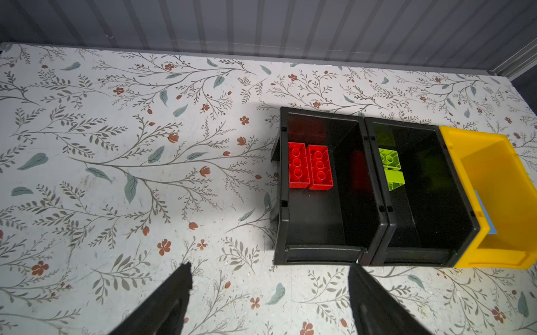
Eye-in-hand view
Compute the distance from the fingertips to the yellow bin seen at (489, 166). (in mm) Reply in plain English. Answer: Straight-line range from the fingertips to the yellow bin: 418 mm.
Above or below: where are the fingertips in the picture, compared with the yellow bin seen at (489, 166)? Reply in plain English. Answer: The fingertips appear below the yellow bin seen at (489, 166) in the picture.
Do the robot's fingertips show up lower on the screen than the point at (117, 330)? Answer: No.
